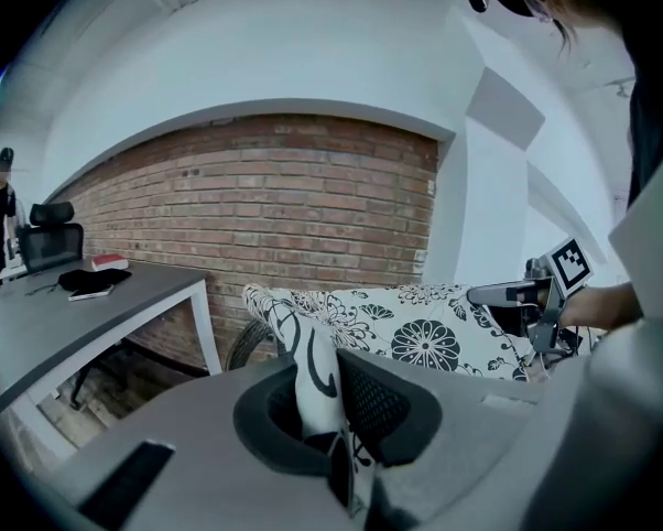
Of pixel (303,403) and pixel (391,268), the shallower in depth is pixel (303,403).
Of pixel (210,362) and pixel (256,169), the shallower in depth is pixel (256,169).
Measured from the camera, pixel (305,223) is 65.7 cm away.
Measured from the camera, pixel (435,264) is 63.6 cm away.
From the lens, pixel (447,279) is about 55.9 cm away.
